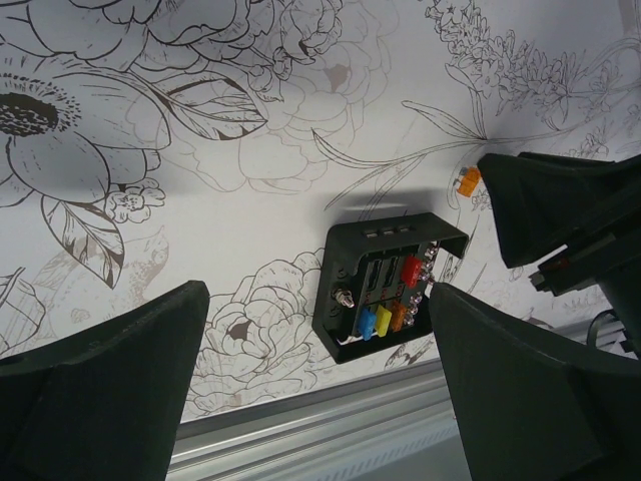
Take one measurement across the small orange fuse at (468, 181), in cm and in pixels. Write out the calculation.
Actual span ≈ 2.0 cm
Edges: (461, 194), (476, 168)
Span in pixels = √((476 − 461)² + (194 − 168)²) = 30 px
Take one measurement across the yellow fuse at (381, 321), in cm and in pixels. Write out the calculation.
Actual span ≈ 2.0 cm
Edges: (378, 335), (385, 307)
Span in pixels = √((385 − 378)² + (335 − 307)²) = 29 px
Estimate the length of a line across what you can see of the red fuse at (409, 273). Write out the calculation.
Actual span ≈ 1.8 cm
Edges: (406, 283), (416, 258)
Span in pixels = √((416 − 406)² + (283 − 258)²) = 27 px
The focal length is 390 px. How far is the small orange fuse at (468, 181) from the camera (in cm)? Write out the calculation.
Depth = focal length × actual span ÷ span in pixels = 390 × 2.0 ÷ 30 = 26.0 cm
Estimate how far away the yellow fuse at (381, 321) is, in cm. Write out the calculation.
Depth = focal length × actual span ÷ span in pixels = 390 × 2.0 ÷ 29 = 26.9 cm
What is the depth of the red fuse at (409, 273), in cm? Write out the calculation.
Depth = focal length × actual span ÷ span in pixels = 390 × 1.8 ÷ 27 = 26.0 cm
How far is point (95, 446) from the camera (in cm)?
7.8
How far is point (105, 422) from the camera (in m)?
0.081
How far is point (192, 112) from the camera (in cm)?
16.4
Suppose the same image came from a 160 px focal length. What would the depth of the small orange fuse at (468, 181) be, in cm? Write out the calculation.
Depth = focal length × actual span ÷ span in pixels = 160 × 2.0 ÷ 30 = 10.7 cm
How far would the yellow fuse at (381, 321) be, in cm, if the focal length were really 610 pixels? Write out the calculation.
Depth = focal length × actual span ÷ span in pixels = 610 × 2.0 ÷ 29 = 42.1 cm
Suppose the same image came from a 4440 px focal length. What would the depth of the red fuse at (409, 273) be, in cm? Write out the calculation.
Depth = focal length × actual span ÷ span in pixels = 4440 × 1.8 ÷ 27 = 296.0 cm
